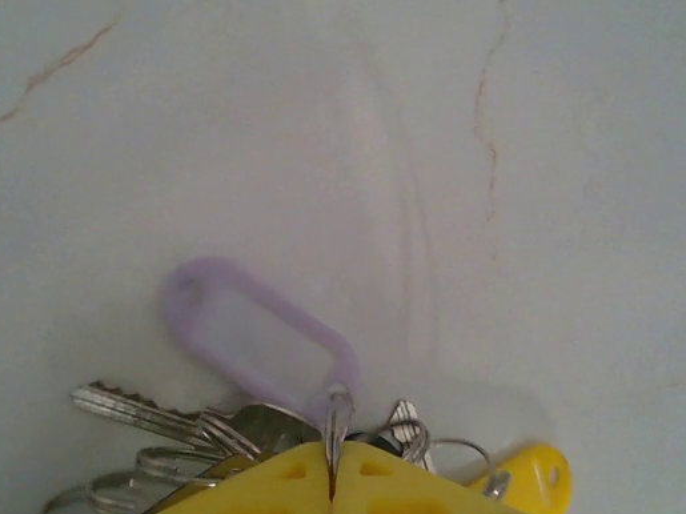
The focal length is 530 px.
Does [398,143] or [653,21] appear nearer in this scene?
[398,143]

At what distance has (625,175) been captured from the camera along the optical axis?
17.9cm

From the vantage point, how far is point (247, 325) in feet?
0.41

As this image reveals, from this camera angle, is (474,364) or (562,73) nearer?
(474,364)

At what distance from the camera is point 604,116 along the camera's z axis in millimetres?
179

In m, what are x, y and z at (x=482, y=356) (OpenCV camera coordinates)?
(0.039, 0.028, 0.147)

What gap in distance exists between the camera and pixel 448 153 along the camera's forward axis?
153mm

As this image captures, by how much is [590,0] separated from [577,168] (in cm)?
6.2

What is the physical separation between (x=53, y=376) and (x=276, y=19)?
103 millimetres

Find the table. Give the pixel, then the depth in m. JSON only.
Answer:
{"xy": [300, 119], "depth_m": 0.137}

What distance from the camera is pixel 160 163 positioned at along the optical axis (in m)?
0.12

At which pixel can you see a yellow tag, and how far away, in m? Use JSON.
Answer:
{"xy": [538, 476], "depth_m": 0.144}

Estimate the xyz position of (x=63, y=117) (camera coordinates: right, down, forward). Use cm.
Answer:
(-6.3, -3.1, 11.6)

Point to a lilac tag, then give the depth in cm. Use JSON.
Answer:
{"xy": [248, 333], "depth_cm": 12.4}

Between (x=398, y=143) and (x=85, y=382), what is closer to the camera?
(x=85, y=382)

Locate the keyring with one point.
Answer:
(336, 417)

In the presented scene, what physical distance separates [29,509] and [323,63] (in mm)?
125

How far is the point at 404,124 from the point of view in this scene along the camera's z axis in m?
0.15

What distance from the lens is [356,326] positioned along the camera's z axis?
134 millimetres

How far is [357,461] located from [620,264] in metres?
0.13

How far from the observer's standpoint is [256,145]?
0.13 metres

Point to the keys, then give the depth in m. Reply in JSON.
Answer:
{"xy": [145, 410], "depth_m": 0.113}
